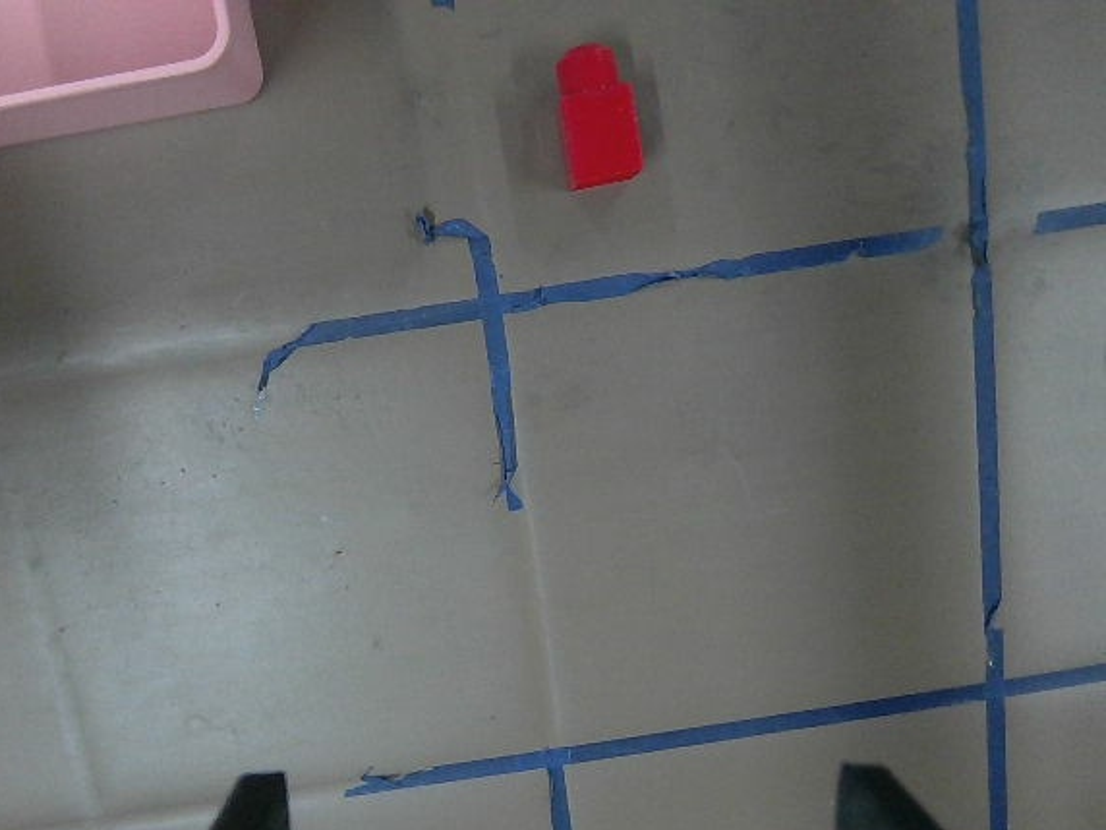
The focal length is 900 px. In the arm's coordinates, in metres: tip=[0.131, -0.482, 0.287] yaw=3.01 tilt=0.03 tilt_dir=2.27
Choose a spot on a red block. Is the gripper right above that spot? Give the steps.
Red block: at (600, 117)
Going straight down, the gripper lands at: (502, 500)
Error right in the picture: about 0.045 m
Error up in the picture: about 0.174 m
Picture right, in the arm's axes = (cos(yaw), sin(yaw)) = (cos(3.01), sin(3.01)) = (-0.991, 0.131)
Picture up, in the arm's axes = (-sin(yaw), cos(yaw)) = (-0.131, -0.991)
Move = error right * picture right + error up * picture up = 0.045 * (-0.991, 0.131) + 0.174 * (-0.131, -0.991) = (-0.067, -0.167) m
Goal = tip + move = (0.131, -0.482) + (-0.067, -0.167) = (0.064, -0.649) m
Distance to move = sqrt((-0.067)^2 + (-0.167)^2) = 0.180 m
Lined up (within 0.02 m)? 0.180 >= 0.02, so no
